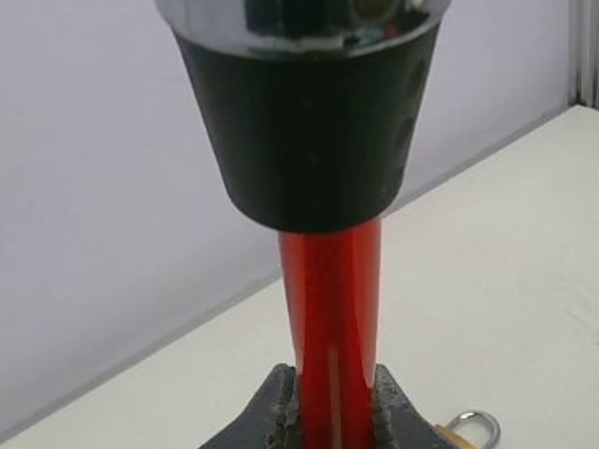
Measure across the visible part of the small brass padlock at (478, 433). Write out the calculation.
Physical size: about 3.9 cm
Edges: (453, 417), (496, 446)
Apparent size = sqrt((496 - 453)^2 + (446 - 417)^2) = 52 px
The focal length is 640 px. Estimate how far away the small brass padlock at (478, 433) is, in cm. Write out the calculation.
Depth = focal length * physical size / apparent size = 640 * 3.9 / 52 = 48.0 cm
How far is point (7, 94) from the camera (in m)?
0.480
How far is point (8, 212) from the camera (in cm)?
52.0
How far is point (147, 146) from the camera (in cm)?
55.8
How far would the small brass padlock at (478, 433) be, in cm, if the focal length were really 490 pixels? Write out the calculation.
Depth = focal length * physical size / apparent size = 490 * 3.9 / 52 = 36.8 cm
